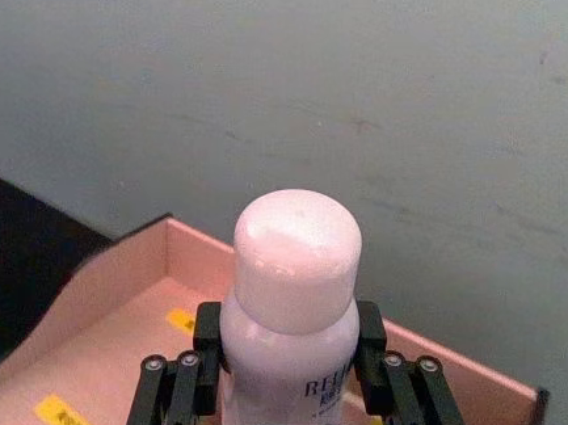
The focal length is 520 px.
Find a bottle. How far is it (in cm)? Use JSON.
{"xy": [287, 315], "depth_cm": 13.2}
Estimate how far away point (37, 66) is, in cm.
59.9
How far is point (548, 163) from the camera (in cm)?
31.7
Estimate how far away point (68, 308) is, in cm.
34.5
